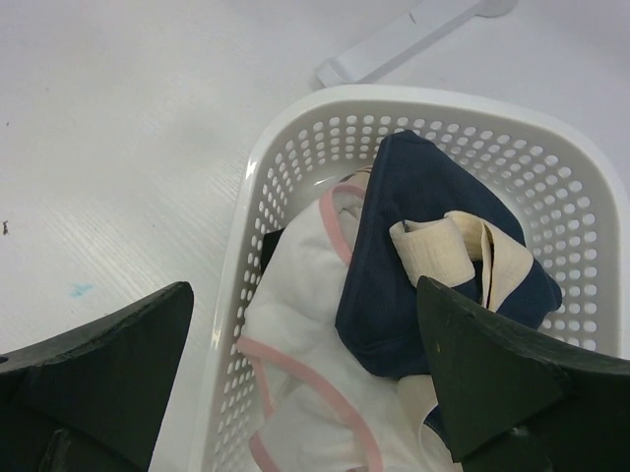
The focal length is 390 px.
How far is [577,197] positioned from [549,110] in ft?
0.385

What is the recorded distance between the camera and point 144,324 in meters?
0.108

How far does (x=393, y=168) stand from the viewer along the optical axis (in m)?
0.234

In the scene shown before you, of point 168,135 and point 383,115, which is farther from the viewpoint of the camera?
point 168,135

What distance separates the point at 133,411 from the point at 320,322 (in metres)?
0.122

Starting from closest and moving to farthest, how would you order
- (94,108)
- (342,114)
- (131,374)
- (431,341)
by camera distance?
(131,374) → (431,341) → (342,114) → (94,108)

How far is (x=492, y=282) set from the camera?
0.689 feet

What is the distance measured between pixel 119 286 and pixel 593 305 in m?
0.344

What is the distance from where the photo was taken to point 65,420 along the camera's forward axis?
2.93 inches

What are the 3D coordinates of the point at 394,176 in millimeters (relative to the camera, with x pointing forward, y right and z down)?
(231, 46, -37)

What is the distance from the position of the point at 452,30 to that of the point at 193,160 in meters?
0.256

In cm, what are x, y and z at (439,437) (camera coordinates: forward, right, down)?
(19.6, 6.2, 10.1)

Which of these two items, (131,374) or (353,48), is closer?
(131,374)

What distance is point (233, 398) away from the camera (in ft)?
0.811

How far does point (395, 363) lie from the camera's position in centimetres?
20.8

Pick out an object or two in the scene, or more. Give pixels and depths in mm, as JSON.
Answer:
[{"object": "beige waistband", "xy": [437, 253], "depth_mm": 202}]

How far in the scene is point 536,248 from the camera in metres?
0.301

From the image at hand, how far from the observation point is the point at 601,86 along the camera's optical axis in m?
0.340
